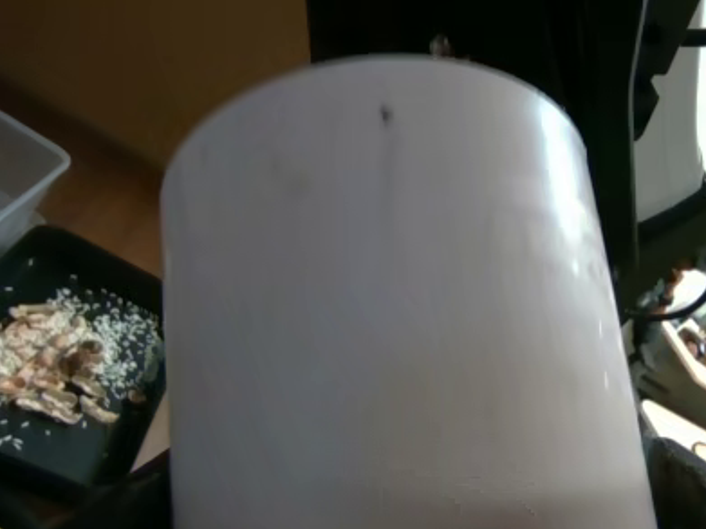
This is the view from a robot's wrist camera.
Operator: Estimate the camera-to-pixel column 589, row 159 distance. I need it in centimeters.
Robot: 11.2 cm.
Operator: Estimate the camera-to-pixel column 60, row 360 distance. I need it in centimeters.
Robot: 58.3 cm.
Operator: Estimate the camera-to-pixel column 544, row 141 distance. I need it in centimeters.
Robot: 8.1 cm.
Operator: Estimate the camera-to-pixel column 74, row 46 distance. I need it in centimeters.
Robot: 84.3 cm.
